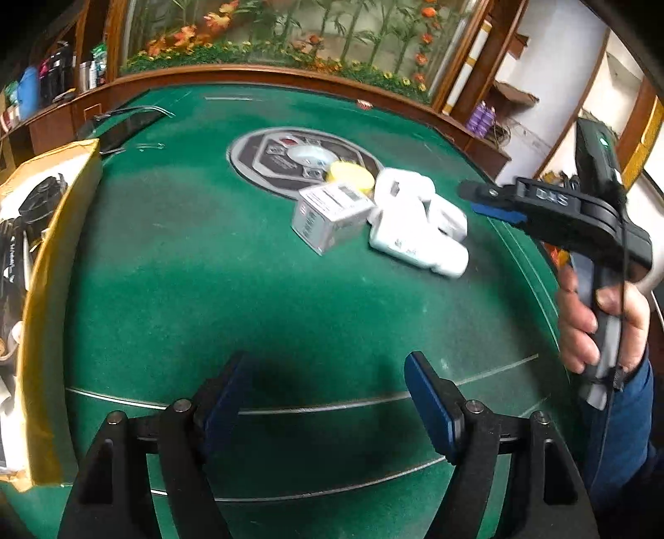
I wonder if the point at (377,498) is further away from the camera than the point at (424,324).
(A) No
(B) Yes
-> A
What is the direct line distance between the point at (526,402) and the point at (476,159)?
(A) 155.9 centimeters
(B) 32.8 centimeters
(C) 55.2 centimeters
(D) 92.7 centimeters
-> A
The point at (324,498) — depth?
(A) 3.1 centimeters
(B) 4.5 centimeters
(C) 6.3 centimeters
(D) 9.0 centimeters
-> D
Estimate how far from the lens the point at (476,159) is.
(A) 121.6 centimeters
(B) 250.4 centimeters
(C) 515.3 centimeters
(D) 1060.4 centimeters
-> A
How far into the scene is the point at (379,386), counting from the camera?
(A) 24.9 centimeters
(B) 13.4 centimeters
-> B
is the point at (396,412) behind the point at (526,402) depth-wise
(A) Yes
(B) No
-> B
